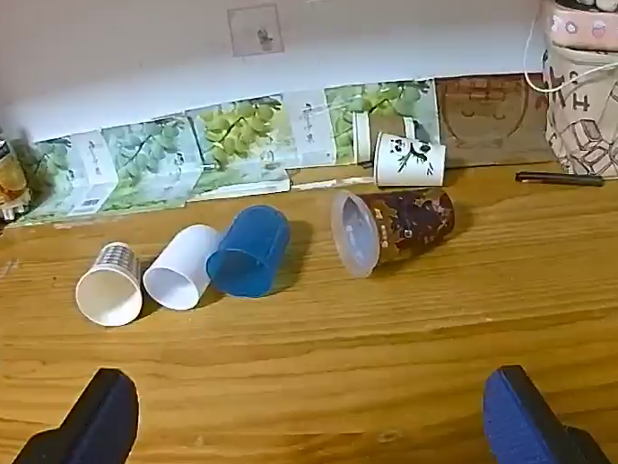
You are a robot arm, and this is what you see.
If the white paper cup seen at x=109, y=285 and the blue cup seen at x=248, y=266 are sorted by x with reverse=True, which ends up last, the white paper cup seen at x=109, y=285 or the blue cup seen at x=248, y=266?
A) the blue cup B) the white paper cup
B)
If a tool must reach the blue cup seen at x=248, y=266 from the side facing the dark patterned cup seen at x=392, y=230, is that right or left, from the camera's view?
A) right B) left
A)
If the image were rotated 180 degrees, which side of the dark patterned cup seen at x=392, y=230 would the white plastic cup seen at x=179, y=279 be on, left or right?
A) left B) right
B)
After rotating the image 180 degrees, does the white paper cup seen at x=109, y=285 appear to the left of the panda paper cup seen at x=410, y=160?
A) yes B) no
B)
Ignoring the half of the frame that the panda paper cup seen at x=410, y=160 is missing from, which half remains to look at, right or left?
A) right B) left
A)
